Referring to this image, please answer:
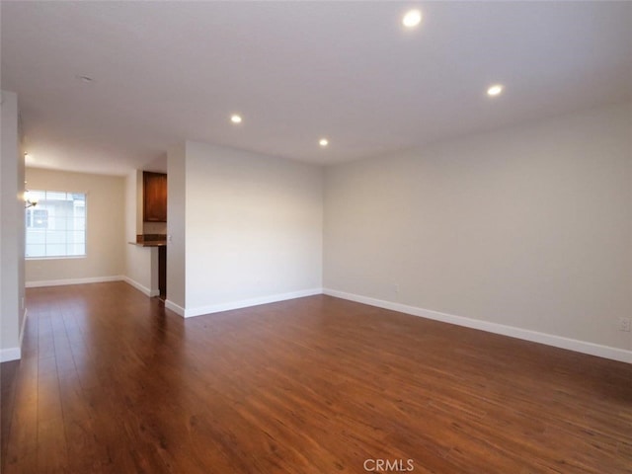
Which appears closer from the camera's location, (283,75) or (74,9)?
(74,9)

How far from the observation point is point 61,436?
1883 mm

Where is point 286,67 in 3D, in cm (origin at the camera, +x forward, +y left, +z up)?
(242, 23, 131)

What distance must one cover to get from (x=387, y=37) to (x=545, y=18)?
92 cm

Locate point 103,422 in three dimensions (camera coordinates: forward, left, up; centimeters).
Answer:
(203, 138, -120)

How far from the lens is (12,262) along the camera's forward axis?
9.61ft

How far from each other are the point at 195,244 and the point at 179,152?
54.3 inches

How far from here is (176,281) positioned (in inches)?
185

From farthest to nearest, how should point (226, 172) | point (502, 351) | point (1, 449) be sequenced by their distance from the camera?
1. point (226, 172)
2. point (502, 351)
3. point (1, 449)

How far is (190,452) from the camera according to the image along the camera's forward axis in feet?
5.77

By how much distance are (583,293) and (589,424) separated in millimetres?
1663

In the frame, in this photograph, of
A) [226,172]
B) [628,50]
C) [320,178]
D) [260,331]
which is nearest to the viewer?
[628,50]

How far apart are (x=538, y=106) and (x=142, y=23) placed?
139 inches

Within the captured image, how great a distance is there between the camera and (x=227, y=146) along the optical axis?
4.77 m

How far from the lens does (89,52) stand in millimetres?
2225

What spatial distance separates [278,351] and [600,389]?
2.78 meters

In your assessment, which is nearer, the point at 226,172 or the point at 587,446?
the point at 587,446

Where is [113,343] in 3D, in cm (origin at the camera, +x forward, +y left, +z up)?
(346, 225, -118)

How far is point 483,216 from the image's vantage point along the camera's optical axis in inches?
157

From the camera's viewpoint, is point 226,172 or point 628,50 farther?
point 226,172

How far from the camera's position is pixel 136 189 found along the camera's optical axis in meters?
6.70

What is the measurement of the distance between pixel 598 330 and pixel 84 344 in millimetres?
5428

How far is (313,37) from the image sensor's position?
6.66 ft
